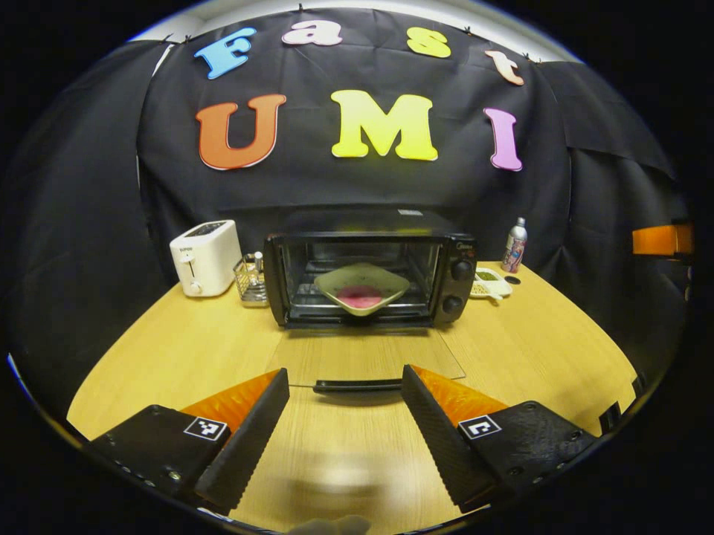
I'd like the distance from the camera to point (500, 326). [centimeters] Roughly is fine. 39 centimeters
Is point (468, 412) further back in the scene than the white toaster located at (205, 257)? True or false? false
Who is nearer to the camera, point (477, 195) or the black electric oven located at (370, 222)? the black electric oven located at (370, 222)
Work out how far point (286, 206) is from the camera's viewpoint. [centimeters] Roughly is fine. 68 centimeters
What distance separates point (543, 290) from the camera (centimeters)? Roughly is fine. 52 centimeters
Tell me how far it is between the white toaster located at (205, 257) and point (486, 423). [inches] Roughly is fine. 21 inches
